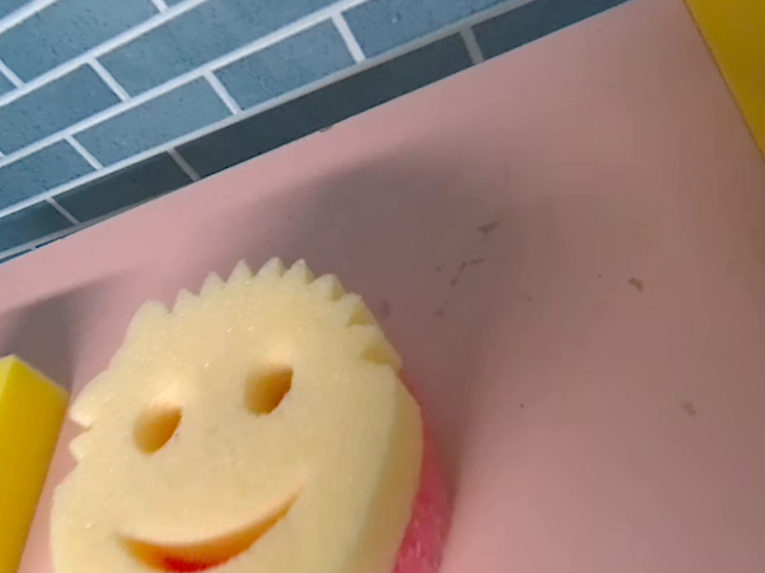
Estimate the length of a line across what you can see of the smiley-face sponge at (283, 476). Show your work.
Real size ≈ 9.9 cm
Edge pixels: (54, 568), (423, 421)
Apparent size = √((423 − 54)² + (568 − 421)²) = 397 px
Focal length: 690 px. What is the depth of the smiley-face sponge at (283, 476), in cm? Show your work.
Distance from the camera = focal length × real size / apparent size = 690 × 9.9 / 397 = 17.2 cm
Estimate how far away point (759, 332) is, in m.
0.160
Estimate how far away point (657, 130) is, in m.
0.203
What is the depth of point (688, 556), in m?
0.144
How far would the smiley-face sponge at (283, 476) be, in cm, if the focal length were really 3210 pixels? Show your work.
Distance from the camera = focal length × real size / apparent size = 3210 × 9.9 / 397 = 80.0 cm
